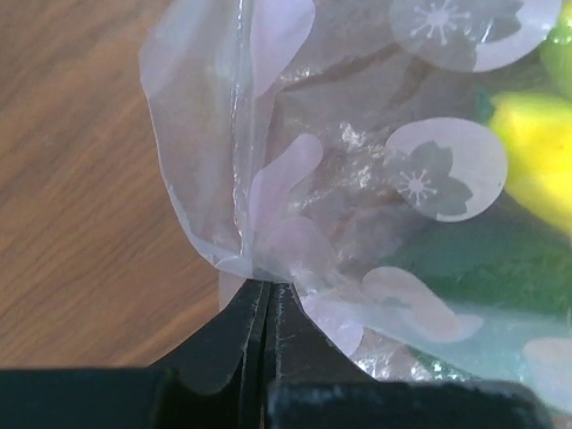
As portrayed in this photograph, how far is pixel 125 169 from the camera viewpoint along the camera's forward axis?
0.194 metres

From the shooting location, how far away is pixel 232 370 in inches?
2.86

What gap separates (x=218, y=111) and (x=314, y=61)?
42 mm

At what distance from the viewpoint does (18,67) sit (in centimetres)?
17.6

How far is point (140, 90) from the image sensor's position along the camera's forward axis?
175 millimetres

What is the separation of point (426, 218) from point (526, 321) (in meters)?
0.053

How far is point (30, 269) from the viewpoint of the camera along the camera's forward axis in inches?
9.09

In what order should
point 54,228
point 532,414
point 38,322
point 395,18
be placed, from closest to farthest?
point 532,414, point 395,18, point 54,228, point 38,322

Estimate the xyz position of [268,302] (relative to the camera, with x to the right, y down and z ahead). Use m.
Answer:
(-0.004, 0.021, 0.112)

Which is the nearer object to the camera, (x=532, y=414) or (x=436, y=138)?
(x=532, y=414)

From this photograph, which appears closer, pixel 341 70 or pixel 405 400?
pixel 405 400

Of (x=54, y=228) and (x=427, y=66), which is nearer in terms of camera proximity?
(x=427, y=66)

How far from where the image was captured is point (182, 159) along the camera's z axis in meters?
0.186

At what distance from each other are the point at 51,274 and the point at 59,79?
0.334 feet

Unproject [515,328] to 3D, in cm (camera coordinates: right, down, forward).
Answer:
(8.3, 4.1, 16.4)

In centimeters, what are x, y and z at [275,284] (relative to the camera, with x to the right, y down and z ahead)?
(-0.3, 1.9, 12.9)

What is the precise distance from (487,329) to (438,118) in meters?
0.080

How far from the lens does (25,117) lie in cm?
18.7

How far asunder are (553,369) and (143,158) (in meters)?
0.179

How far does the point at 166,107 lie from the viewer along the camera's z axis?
177mm

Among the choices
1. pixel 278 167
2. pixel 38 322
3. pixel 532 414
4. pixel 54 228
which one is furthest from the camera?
pixel 38 322

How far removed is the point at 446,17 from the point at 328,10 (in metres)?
0.037

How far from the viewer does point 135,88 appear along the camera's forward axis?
175 mm
